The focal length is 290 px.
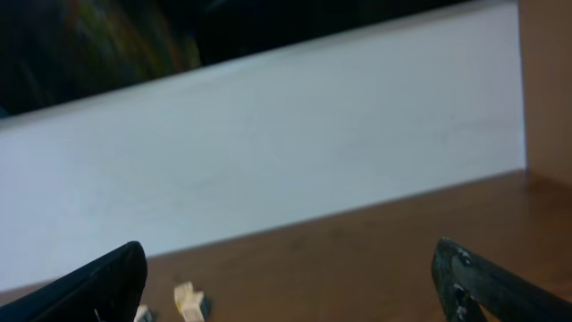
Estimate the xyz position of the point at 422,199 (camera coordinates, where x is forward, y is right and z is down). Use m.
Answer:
(0.637, 0.307, 0.089)

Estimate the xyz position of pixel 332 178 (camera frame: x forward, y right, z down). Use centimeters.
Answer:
(64.1, 10.8, 4.1)

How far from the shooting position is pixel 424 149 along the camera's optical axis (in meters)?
0.635

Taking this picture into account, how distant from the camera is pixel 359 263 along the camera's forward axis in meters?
0.484

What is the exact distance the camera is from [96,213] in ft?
2.105

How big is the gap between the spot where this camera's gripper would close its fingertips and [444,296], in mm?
51

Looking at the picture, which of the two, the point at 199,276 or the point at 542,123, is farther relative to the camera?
the point at 542,123

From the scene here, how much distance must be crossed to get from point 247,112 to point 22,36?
18.82 inches

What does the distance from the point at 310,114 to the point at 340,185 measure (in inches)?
6.75

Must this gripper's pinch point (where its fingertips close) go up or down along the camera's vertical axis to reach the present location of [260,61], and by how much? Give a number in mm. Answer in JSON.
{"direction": "up", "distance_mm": 229}

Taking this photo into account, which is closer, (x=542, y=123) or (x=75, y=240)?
(x=542, y=123)

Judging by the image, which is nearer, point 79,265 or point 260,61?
point 260,61

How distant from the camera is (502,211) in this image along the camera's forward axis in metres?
0.528

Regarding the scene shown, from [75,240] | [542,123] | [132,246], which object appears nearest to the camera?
[132,246]

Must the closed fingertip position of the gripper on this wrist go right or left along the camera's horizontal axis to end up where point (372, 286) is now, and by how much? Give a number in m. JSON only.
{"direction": "right", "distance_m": 0.133}

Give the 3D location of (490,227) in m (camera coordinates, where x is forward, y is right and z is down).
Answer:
(0.493, 0.355, 0.117)

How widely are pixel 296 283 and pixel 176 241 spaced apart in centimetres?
33.1

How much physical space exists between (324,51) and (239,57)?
7.01 inches

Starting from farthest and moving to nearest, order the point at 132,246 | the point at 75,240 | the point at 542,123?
1. the point at 75,240
2. the point at 542,123
3. the point at 132,246

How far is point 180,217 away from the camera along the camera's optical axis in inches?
25.62

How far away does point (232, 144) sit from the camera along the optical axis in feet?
2.009

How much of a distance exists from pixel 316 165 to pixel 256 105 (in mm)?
182

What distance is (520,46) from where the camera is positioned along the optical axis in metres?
0.591

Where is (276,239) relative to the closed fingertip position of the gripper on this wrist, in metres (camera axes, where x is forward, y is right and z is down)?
(0.524, -0.014, 0.135)

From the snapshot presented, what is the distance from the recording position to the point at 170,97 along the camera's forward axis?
585 millimetres

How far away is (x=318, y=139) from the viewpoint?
618 millimetres

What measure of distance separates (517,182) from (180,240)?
0.753 meters
